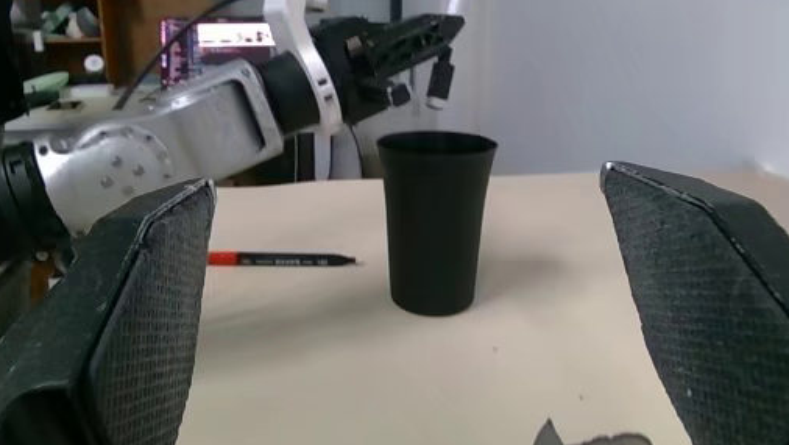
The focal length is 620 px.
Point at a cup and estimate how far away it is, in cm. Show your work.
Pixel: (423, 234)
Endpoints: (387, 224), (481, 224)
Span in pixels = 481 − 387 = 94 px
True span ≈ 6.2 cm
Distance = focal length × true span ÷ span in pixels = 620 × 6.2 ÷ 94 = 40.9 cm
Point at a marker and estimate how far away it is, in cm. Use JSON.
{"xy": [259, 263], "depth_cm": 49.7}
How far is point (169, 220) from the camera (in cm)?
7.9
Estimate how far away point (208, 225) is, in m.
0.101
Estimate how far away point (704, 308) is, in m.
0.073
